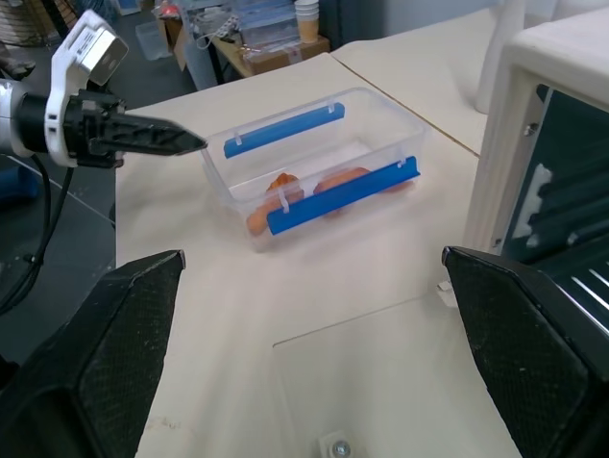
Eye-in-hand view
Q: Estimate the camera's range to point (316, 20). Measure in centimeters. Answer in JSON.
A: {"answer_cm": 99.4}
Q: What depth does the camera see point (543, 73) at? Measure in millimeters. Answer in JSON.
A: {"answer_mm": 158}
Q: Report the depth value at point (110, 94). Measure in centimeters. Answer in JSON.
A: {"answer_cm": 29.8}
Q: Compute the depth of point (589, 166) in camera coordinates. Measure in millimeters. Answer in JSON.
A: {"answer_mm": 205}
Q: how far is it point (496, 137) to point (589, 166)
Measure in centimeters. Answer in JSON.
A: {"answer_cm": 6.1}
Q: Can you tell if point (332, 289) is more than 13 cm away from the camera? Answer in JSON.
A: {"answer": true}
